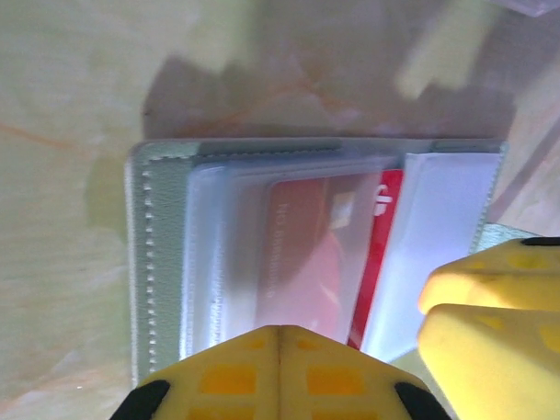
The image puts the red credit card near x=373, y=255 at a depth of 4.9 inches.
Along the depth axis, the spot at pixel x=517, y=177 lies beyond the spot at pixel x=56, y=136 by 5.0 inches.
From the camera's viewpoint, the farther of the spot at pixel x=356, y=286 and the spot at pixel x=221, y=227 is the spot at pixel x=356, y=286.
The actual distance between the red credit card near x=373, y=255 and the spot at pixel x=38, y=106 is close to 4.1 inches.
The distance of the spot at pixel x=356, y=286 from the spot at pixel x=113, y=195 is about 3.3 inches.
